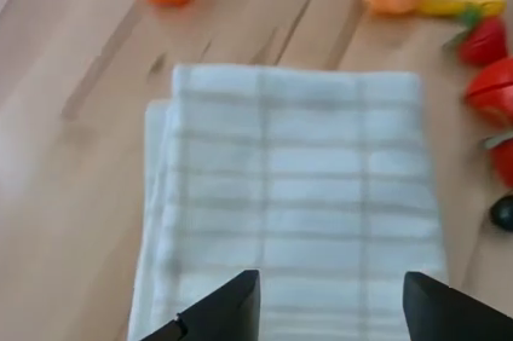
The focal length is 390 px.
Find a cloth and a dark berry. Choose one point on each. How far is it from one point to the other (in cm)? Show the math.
Cloth: pixel (289, 177), depth ≈ 24.1 cm
Dark berry: pixel (509, 209), depth ≈ 24.2 cm
Gap in the image plane ≈ 13.8 cm
Depth gap = 24.2 − 24.1 = 0.1 cm
Straight-line distance = √(gap in the image plane² + depth gap²) = √(13.8² + 0.1²) = 13.8 cm
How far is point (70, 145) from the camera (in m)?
0.280
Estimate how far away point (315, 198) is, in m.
0.238
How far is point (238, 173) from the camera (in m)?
0.240
